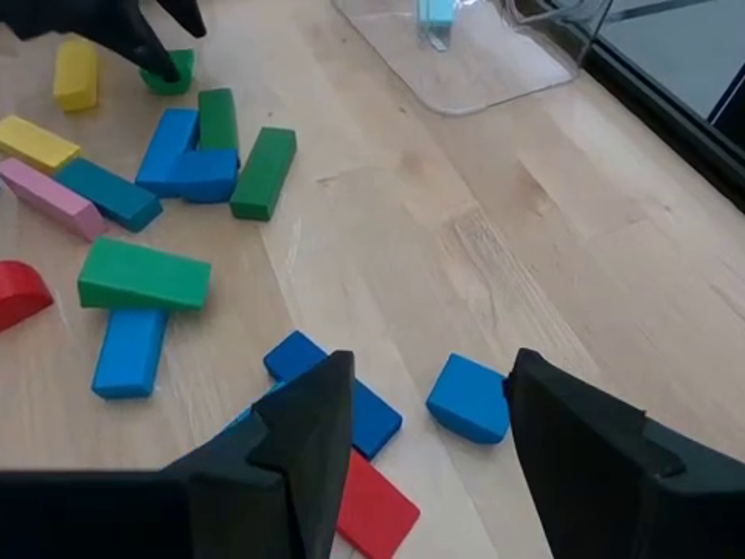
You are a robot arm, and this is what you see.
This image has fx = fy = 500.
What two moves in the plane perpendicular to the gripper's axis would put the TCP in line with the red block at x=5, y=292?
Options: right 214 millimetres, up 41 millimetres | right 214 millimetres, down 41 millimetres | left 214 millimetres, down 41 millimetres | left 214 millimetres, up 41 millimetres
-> left 214 millimetres, down 41 millimetres
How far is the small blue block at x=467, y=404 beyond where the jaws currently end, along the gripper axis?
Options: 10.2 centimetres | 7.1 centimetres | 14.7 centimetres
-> 10.2 centimetres
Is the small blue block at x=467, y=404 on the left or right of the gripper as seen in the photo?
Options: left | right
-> right
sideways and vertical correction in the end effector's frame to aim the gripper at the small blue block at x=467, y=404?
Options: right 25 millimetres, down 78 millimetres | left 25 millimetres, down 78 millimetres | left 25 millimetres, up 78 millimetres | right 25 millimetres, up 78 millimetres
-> right 25 millimetres, down 78 millimetres
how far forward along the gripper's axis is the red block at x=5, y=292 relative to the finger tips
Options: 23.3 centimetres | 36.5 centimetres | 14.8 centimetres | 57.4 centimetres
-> 14.8 centimetres
